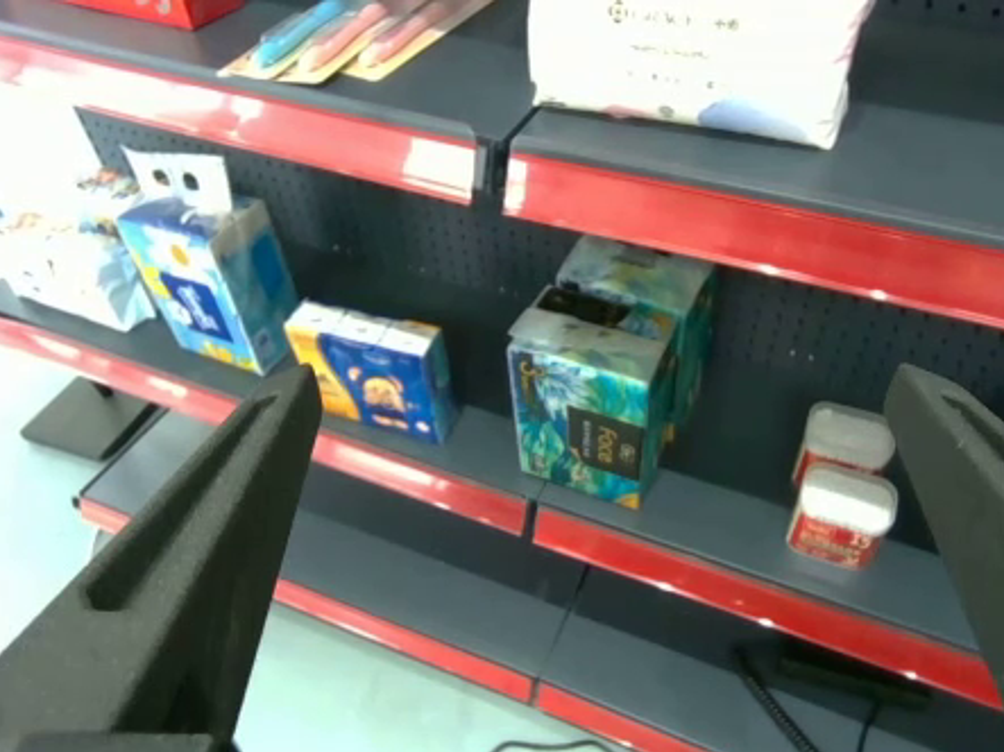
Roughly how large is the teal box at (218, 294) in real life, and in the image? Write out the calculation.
True size ≈ 17.7 cm
Edges: (187, 204), (244, 367)
Apparent size = √((244 - 187)² + (367 - 204)²) = 173 px
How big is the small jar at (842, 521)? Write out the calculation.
True size ≈ 8.9 cm
Edges: (831, 563), (856, 472)
Apparent size = √((856 - 831)² + (563 - 472)²) = 94 px
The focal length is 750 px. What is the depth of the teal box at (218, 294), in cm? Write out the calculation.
Depth = focal length × true size / apparent size = 750 × 17.7 / 173 = 76.7 cm
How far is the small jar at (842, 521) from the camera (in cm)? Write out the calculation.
Depth = focal length × true size / apparent size = 750 × 8.9 / 94 = 71.0 cm
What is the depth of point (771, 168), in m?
0.44
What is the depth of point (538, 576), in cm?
105.7
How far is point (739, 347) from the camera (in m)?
0.84
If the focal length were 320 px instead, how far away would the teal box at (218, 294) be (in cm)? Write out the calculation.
Depth = focal length × true size / apparent size = 320 × 17.7 / 173 = 32.7 cm
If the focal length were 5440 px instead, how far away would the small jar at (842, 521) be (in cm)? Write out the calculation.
Depth = focal length × true size / apparent size = 5440 × 8.9 / 94 = 515.1 cm
